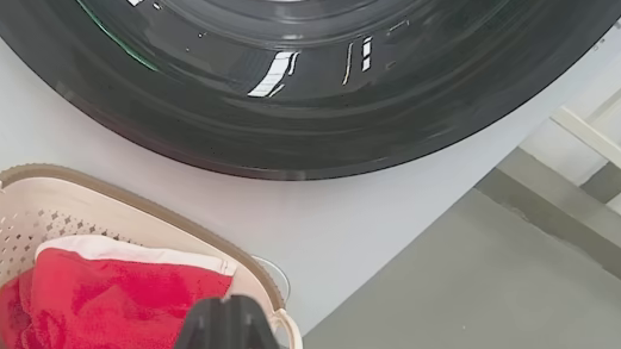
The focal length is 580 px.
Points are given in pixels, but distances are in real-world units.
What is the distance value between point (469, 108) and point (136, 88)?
0.859 feet

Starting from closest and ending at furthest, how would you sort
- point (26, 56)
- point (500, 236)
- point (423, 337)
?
point (26, 56), point (423, 337), point (500, 236)

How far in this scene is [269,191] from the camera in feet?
1.793

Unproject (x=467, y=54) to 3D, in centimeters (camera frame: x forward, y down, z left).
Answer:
(48.6, -9.1, -12.0)

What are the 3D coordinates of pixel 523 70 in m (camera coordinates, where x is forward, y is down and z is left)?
(0.473, -0.075, -0.158)

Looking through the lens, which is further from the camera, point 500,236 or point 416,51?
point 500,236

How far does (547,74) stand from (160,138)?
302mm

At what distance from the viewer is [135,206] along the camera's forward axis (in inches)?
21.28

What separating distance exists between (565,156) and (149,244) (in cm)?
145.9

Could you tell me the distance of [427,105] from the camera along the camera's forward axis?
1.598ft

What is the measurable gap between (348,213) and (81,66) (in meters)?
0.268

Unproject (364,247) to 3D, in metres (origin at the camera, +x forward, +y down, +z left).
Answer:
(0.575, 0.072, -0.052)

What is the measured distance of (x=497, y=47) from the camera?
18.90 inches

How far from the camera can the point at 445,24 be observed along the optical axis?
48.7 centimetres

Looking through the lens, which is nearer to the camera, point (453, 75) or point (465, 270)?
point (453, 75)

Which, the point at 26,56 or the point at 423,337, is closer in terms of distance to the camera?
the point at 26,56

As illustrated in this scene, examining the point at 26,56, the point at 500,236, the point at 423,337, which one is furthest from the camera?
the point at 500,236

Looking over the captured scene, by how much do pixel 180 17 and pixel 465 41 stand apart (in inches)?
8.73

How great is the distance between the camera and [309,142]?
48.6 cm

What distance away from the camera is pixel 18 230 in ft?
1.672

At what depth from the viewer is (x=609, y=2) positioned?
1.444 feet

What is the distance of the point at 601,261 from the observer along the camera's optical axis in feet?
5.501

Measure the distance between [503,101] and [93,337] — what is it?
36.3 centimetres
